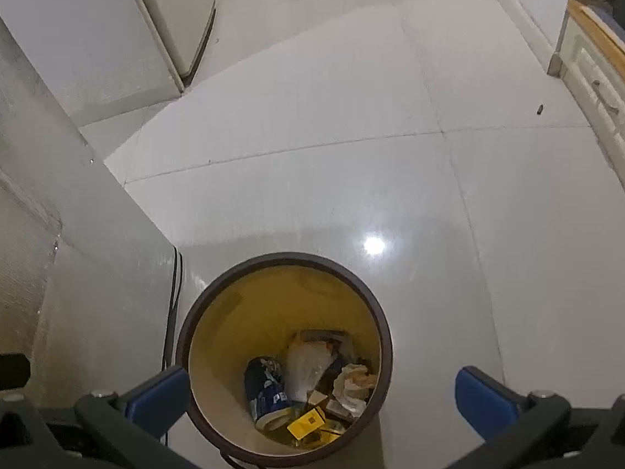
**At what distance from the camera does the can @ (263, 377) appear? No need to be exact.**
The can @ (263, 377) sits 58 cm from the camera.

**real length of the can @ (263, 377)? No need to be exact.**
Taking its longest dimension, the can @ (263, 377) measures about 11 cm.

